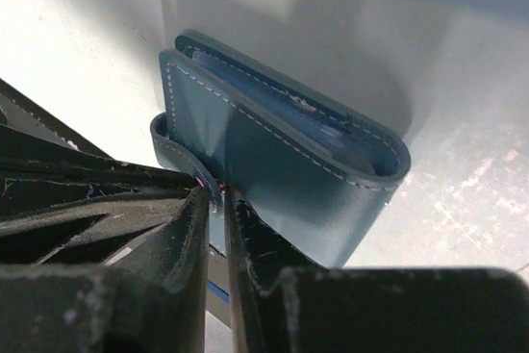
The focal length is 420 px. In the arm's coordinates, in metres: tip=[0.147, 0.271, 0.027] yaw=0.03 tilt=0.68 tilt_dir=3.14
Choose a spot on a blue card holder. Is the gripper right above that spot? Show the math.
Blue card holder: pixel (250, 133)
Where the gripper would land: (246, 163)
Gap right in the picture ≈ 0.010 m
Gap up in the picture ≈ 0.038 m
Picture right, in the arm's axes = (cos(yaw), sin(yaw)) = (cos(0.03), sin(0.03)) = (1.000, 0.030)
Picture up, in the arm's axes = (-sin(yaw), cos(yaw)) = (-0.030, 1.000)
Move = gap right × picture right + gap up × picture up = 0.010 × (1.000, 0.030) + 0.038 × (-0.030, 1.000) = (0.009, 0.038) m
Goal = tip + move = (0.147, 0.271) + (0.009, 0.038) = (0.156, 0.309) m
Length of the move = √(0.009² + 0.038²) = 0.039 m
Lined up (within 0.02 m)? 0.039 ≥ 0.02, so no
